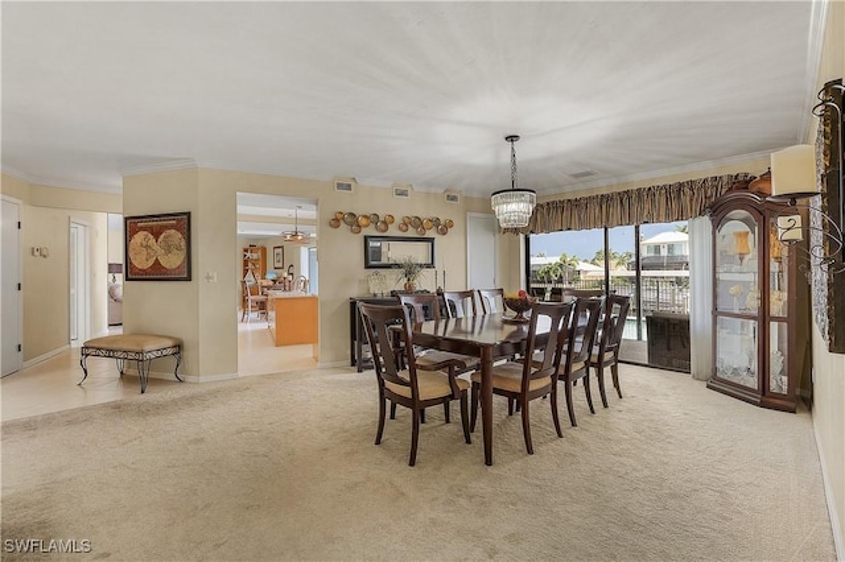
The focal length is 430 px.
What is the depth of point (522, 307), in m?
3.791
